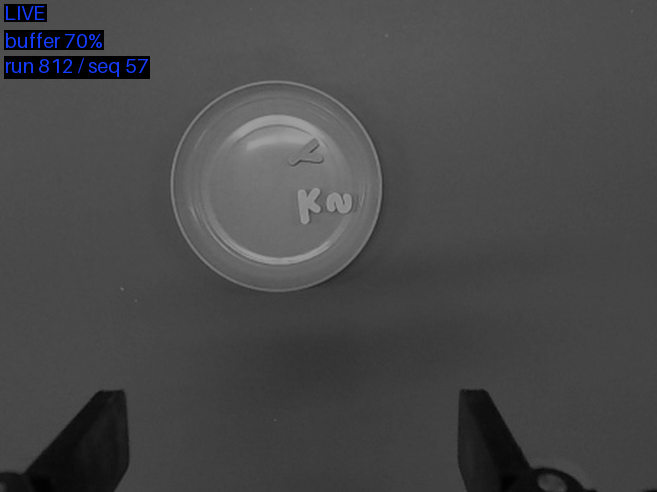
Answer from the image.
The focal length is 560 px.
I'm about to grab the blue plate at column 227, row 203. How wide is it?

19.8 centimeters

